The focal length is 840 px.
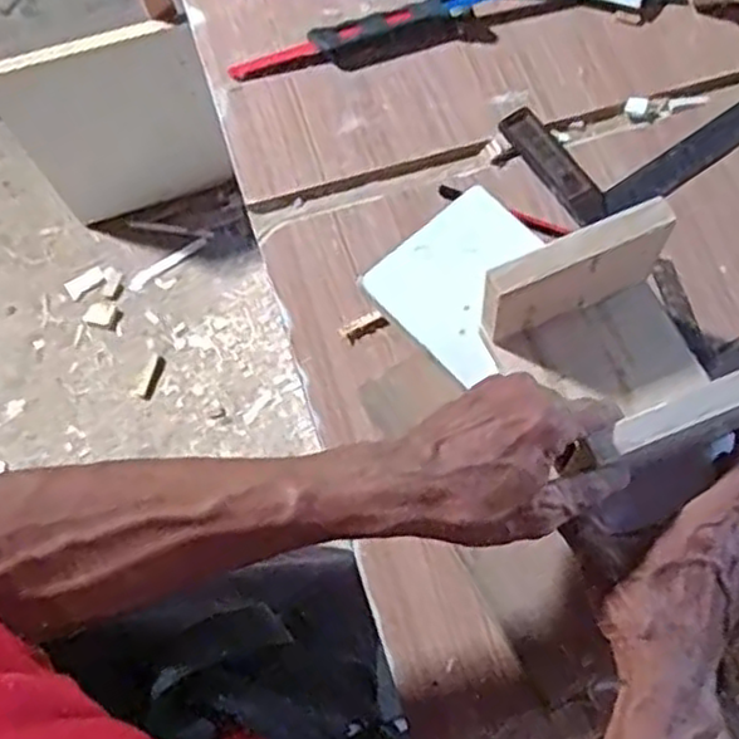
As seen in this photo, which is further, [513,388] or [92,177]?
[92,177]

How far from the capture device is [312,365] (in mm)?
582

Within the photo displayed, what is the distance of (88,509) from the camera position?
0.358 meters

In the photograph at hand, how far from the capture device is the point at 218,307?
144.9 centimetres

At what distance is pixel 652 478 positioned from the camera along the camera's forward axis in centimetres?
50.0

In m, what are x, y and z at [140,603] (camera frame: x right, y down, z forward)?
(-0.099, 0.103, 0.369)

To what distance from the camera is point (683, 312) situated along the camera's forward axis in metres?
0.579

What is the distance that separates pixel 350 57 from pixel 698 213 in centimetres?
29.2

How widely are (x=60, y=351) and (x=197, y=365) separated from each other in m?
0.232

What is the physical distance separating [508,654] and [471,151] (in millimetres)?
366

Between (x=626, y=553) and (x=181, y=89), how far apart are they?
1.292m

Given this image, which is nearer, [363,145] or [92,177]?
[363,145]

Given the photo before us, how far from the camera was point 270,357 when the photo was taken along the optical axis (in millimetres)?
1404

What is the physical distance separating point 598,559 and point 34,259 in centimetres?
131.8

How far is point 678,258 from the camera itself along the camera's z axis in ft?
1.943

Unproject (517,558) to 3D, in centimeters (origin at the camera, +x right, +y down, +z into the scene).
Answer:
(9.1, 11.6, 49.8)

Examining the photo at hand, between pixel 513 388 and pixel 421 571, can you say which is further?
pixel 421 571

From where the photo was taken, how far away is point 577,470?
41.6cm

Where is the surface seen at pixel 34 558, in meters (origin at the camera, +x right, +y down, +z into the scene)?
(-0.133, 0.077, 0.346)

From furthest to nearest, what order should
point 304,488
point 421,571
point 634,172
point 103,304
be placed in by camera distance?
point 103,304
point 634,172
point 421,571
point 304,488

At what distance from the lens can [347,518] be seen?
37.6 centimetres

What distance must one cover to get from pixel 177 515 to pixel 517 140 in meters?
0.407

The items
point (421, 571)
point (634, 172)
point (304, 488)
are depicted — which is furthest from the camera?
point (634, 172)
